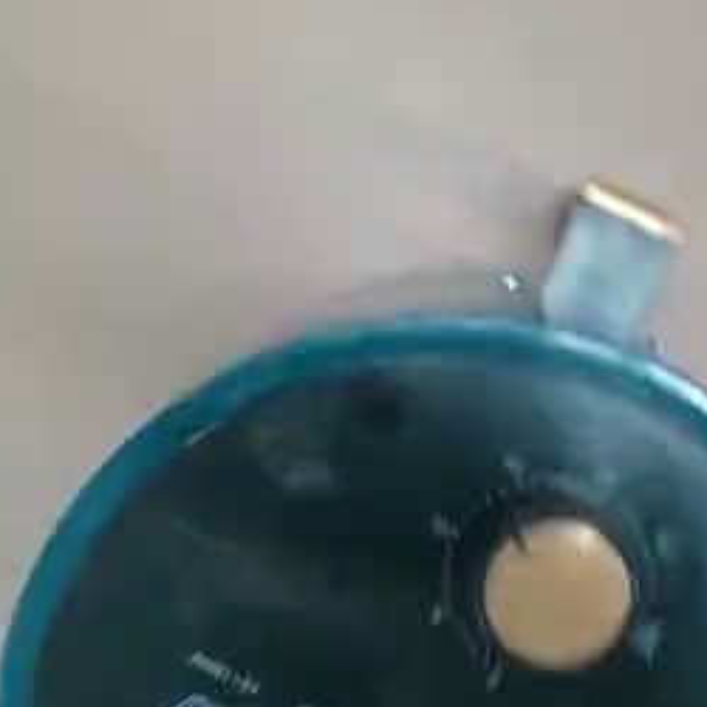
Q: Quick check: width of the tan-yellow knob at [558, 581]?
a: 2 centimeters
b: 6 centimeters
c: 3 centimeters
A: c
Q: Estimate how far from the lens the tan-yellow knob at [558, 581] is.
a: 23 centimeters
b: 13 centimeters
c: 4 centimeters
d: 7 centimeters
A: a
